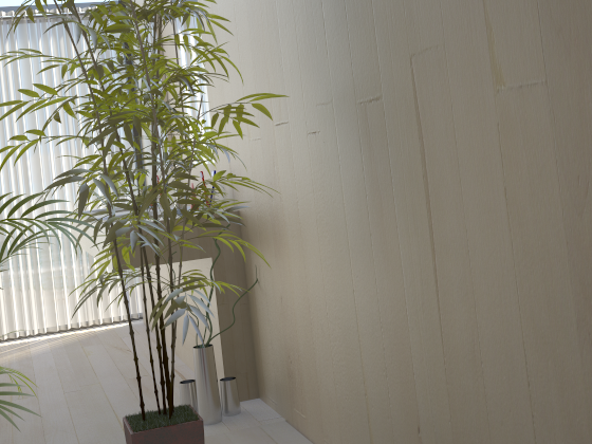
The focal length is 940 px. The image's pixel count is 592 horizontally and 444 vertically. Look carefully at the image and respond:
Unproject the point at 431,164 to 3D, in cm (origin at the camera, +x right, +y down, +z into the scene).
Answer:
(30, -13, 208)

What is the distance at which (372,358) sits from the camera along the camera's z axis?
2610 millimetres

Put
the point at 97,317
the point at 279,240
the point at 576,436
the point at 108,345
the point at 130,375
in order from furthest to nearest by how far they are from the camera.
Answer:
the point at 97,317, the point at 108,345, the point at 130,375, the point at 279,240, the point at 576,436

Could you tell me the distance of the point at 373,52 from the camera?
2.31 metres

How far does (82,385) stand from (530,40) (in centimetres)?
346

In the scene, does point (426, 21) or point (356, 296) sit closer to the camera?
point (426, 21)

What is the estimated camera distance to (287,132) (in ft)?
10.2

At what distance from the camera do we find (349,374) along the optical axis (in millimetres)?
2814

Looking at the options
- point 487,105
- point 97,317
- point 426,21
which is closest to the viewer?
point 487,105

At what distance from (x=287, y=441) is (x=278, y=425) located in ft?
0.68

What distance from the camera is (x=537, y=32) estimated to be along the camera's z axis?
1.60 meters

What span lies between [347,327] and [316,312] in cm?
28

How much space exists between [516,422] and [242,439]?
1.68 m

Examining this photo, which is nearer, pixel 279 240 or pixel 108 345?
pixel 279 240

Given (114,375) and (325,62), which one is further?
(114,375)

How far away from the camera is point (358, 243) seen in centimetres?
259

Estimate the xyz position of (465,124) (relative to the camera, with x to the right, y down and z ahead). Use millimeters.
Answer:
(349, -201, 1906)

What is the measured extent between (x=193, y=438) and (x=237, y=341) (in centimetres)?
122

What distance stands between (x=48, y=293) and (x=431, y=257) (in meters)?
4.41

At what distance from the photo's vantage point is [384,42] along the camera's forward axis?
7.36ft

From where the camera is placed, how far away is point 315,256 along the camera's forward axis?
2.98m

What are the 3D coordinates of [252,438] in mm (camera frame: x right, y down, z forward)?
(-153, 756, 3397)

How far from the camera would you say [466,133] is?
6.26 ft
